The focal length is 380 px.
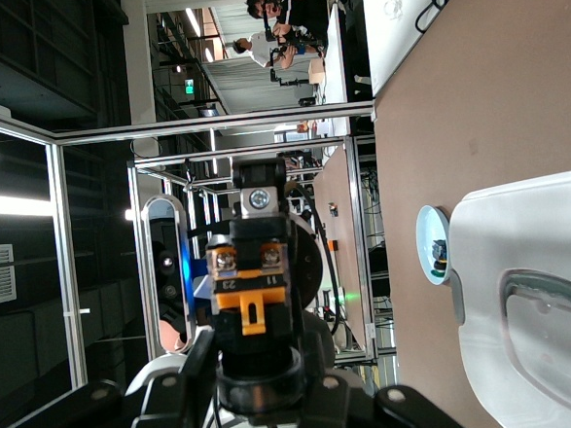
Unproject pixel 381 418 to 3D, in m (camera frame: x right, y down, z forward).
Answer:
(0.027, 0.057, 0.104)

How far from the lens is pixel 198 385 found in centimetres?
12.5

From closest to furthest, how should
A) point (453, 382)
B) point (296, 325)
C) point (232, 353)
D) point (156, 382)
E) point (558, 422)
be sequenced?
point (156, 382), point (232, 353), point (296, 325), point (558, 422), point (453, 382)

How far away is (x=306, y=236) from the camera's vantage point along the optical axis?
24.7cm

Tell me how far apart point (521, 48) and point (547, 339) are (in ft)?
1.404

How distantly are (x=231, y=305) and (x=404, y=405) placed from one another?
6.7cm

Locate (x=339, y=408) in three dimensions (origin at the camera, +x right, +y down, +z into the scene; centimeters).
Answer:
(1.5, 5.4, 10.3)

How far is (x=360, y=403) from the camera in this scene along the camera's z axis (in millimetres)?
112

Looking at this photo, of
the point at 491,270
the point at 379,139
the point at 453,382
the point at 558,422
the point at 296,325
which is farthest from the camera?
the point at 379,139

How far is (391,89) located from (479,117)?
0.529m

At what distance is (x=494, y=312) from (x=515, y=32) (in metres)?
0.419

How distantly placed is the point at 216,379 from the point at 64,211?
1.415m

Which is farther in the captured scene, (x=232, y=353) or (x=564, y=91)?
(x=564, y=91)

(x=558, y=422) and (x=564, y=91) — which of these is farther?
(x=564, y=91)

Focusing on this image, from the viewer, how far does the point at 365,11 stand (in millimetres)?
1345

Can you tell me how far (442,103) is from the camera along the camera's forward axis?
79.2cm

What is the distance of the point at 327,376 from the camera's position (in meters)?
0.118

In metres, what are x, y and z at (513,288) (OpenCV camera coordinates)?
(0.189, 0.062, 0.310)

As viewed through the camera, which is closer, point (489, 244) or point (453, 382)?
point (489, 244)

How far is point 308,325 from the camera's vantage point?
217 millimetres

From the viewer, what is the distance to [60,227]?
52.14 inches

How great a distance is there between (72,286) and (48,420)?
4.724 feet

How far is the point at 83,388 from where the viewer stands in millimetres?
111
